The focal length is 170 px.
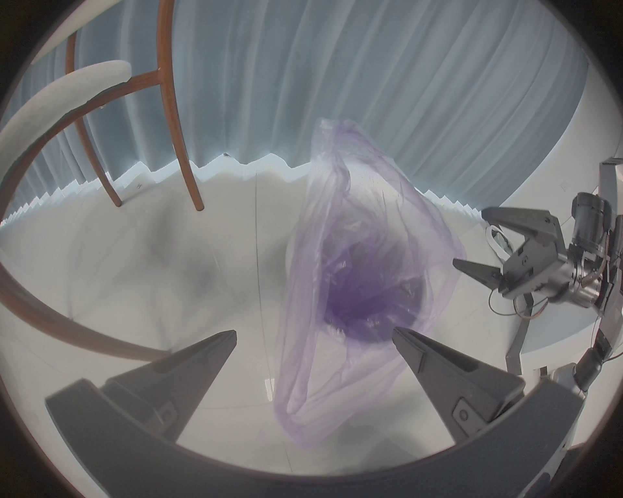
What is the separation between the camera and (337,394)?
0.314m

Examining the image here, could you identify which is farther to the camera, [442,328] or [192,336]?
[442,328]

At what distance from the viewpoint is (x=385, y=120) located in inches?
21.63

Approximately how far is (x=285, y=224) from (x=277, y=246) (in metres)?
0.086

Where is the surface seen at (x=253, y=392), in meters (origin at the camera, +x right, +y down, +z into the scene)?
(-0.123, 0.303, 0.280)

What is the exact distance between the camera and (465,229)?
0.935m

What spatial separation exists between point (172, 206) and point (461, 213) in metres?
1.764

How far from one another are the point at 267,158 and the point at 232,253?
481 millimetres

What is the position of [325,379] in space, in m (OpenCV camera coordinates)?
(0.031, 0.300, 0.329)

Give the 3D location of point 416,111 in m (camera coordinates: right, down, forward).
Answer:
(0.413, -0.546, 0.475)

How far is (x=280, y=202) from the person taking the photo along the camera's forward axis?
0.566 meters

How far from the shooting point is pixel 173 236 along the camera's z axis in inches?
15.54

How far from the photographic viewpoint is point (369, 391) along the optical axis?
330 mm

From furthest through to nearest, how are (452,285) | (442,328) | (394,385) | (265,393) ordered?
1. (452,285)
2. (442,328)
3. (394,385)
4. (265,393)

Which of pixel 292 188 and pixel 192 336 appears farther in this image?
pixel 292 188

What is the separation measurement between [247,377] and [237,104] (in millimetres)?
730

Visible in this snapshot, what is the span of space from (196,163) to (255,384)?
69.1 cm

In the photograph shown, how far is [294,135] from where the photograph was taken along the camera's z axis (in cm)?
51.8

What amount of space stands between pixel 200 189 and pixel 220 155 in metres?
0.226

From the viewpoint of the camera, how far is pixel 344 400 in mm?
308

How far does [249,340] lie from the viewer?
340 millimetres

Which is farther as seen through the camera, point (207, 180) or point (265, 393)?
point (207, 180)

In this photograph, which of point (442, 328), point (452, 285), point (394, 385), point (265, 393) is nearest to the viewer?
point (265, 393)
